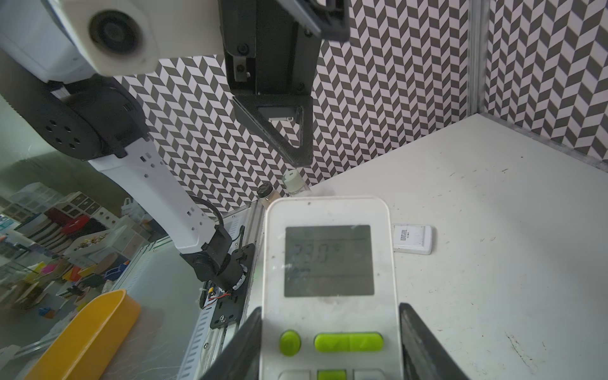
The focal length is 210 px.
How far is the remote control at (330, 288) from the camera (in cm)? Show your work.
Real span ~ 5.6 cm
Edge pixels: (263, 288), (395, 288)
Span in the image = 395 - 263 = 132 px
Distance = focal length * real span / span in the image = 210 * 5.6 / 132 = 8.9 cm
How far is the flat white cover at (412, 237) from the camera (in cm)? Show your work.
Real span ~ 5.6 cm
Edge pixels: (412, 224), (412, 253)
Span in the image = 253 - 224 = 29 px
Distance = focal length * real span / span in the image = 210 * 5.6 / 29 = 40.6 cm
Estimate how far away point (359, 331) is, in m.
0.09
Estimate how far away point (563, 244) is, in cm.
31.2
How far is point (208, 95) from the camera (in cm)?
58.7
